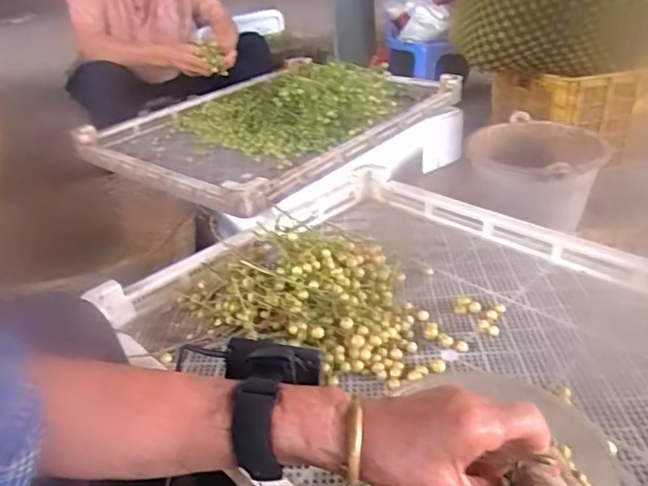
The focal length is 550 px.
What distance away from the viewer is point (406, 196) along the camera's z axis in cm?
114.7

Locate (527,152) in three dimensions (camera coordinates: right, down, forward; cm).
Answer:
(67.0, -29.7, 181.1)

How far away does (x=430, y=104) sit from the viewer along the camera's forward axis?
163.9 centimetres

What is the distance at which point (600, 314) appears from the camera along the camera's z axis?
0.816 meters

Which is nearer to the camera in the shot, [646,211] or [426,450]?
[426,450]

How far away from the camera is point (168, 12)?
5.532ft

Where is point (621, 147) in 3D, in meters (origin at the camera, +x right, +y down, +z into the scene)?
(1.265, -0.407, 2.338)

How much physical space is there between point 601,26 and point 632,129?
74.8 centimetres

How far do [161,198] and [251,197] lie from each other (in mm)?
668

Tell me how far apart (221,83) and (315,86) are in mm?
485

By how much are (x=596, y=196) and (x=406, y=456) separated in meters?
1.890

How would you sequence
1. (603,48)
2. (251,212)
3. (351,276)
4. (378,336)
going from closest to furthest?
1. (378,336)
2. (351,276)
3. (251,212)
4. (603,48)

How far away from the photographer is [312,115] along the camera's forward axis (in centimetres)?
137.5

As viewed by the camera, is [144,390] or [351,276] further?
[351,276]

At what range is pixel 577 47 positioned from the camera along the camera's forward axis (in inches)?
70.52

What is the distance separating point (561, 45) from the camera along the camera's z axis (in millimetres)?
1800

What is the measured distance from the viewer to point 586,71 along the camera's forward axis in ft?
6.220

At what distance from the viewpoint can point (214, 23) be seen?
176.7 centimetres

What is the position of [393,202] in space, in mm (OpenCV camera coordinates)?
(146, -84, 1159)

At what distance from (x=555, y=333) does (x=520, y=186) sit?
0.820m

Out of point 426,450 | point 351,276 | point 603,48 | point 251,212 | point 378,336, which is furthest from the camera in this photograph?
point 603,48

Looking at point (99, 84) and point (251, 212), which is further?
point (99, 84)

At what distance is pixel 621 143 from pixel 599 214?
0.586 meters
